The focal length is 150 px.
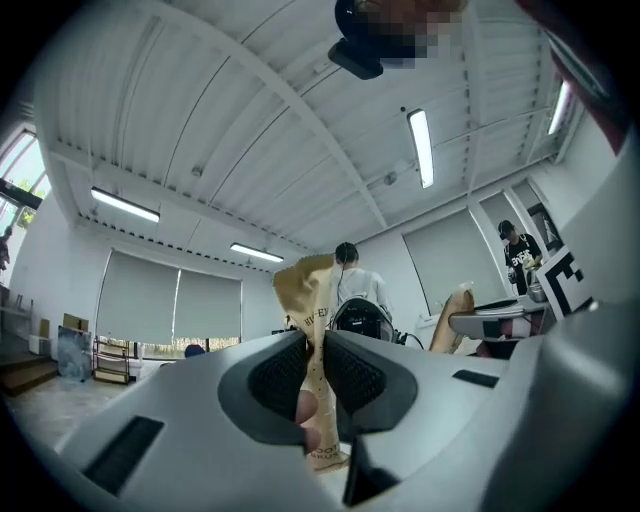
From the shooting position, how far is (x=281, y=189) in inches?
79.31

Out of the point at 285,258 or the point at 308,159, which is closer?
the point at 308,159

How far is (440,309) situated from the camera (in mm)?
2255

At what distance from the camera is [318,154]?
1.61 m

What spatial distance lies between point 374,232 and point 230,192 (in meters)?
2.79

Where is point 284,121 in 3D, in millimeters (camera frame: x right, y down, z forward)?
(-321, -1343, 1194)

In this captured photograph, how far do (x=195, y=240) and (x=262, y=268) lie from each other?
2.24 m

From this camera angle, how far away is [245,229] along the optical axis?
2.43 m

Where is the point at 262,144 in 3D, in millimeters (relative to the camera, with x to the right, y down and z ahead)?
(-593, -1222, 1381)

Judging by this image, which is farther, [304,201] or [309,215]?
[309,215]

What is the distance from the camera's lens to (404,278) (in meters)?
2.74

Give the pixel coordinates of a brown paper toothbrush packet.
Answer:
[308, 291]

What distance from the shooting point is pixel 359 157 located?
5.578 ft

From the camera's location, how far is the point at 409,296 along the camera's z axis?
2597mm

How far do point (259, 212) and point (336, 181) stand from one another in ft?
4.33

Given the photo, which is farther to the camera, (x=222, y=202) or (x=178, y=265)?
(x=178, y=265)

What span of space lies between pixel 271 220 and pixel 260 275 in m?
2.67

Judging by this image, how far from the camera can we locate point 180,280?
2896 mm
